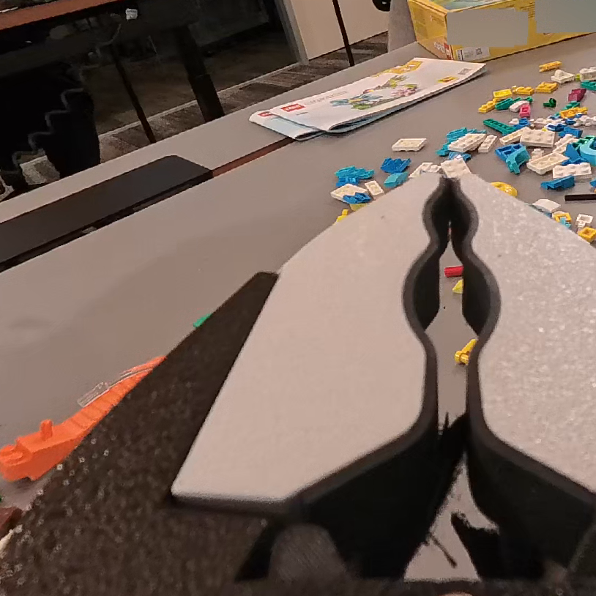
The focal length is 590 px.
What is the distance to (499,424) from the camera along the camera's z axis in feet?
0.230

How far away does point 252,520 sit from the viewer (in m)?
0.069

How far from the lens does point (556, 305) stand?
0.083 metres

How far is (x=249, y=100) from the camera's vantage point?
378.2 centimetres

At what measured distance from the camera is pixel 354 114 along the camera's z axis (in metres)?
0.554

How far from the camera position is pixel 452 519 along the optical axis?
19.0cm

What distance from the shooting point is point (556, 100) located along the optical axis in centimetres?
45.3

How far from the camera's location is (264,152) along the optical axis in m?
0.553

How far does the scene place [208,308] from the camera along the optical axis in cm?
34.9
